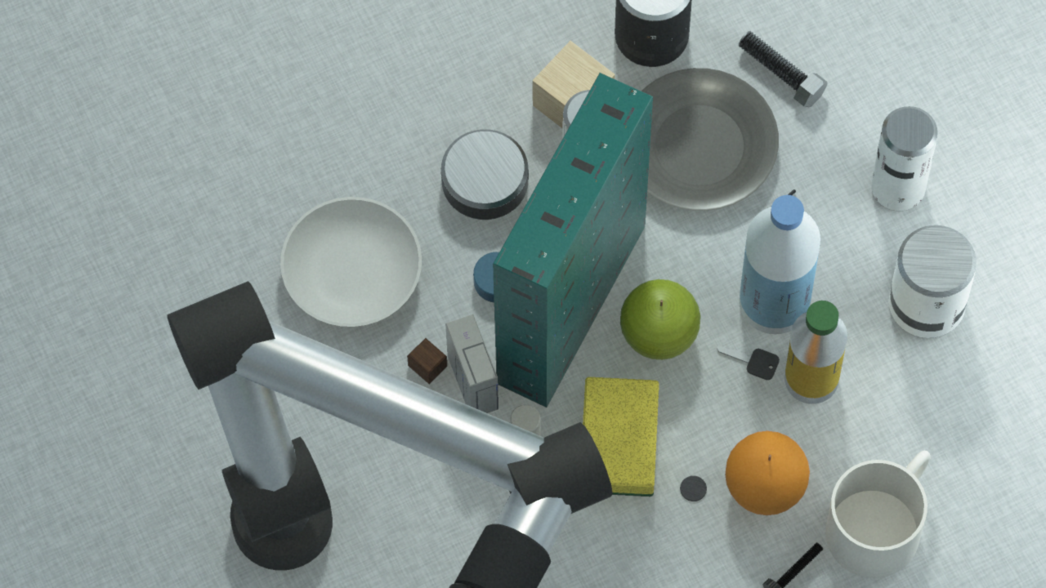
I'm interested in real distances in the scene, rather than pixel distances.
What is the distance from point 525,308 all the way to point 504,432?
13.1cm

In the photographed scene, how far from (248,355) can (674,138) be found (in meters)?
0.587

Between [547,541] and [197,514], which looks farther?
[197,514]

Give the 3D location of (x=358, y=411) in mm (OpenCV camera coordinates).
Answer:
(-145, 104, 3427)

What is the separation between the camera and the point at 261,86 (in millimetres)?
3838

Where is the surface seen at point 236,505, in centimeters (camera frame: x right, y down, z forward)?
(-26.4, 19.5, 357.0)

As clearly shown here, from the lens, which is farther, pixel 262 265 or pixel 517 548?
pixel 262 265

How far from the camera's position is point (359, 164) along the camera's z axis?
149.77 inches

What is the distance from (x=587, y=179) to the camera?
347.4cm

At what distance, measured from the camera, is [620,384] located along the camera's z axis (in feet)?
12.078

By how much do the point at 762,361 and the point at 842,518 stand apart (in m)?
0.175

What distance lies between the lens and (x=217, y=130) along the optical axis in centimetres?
381.9

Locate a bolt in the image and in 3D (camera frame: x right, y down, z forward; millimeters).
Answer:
(794, 568), at (254, 257, 3624)

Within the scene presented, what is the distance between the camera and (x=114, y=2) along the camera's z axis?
12.711 ft

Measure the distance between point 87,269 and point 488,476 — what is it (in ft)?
1.778

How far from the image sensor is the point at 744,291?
145.21 inches

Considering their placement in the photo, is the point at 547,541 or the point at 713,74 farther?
the point at 713,74

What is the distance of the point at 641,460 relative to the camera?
11.980 ft
